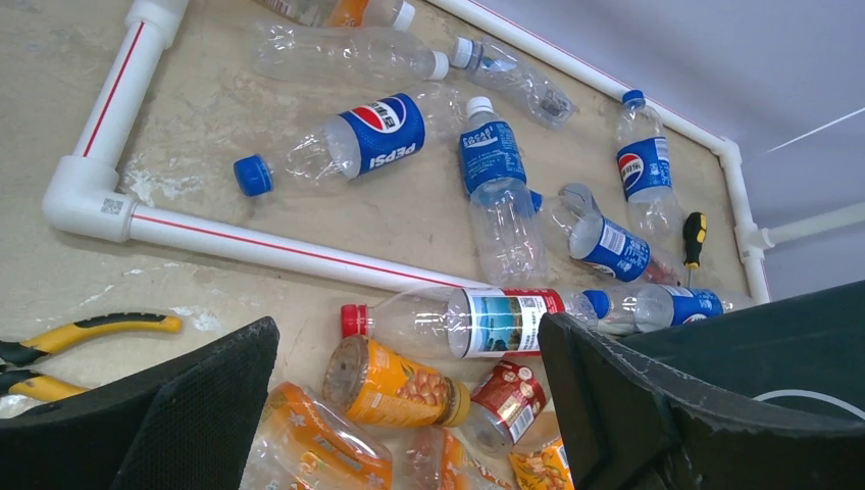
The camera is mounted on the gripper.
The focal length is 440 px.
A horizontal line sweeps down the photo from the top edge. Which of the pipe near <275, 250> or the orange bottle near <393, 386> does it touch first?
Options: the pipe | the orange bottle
the pipe
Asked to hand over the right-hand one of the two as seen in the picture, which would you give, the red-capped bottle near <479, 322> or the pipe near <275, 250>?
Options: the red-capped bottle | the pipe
the red-capped bottle
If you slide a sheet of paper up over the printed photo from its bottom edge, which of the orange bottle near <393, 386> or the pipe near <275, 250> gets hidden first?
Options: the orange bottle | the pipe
the orange bottle
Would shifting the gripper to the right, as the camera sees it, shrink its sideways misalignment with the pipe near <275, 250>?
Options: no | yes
no
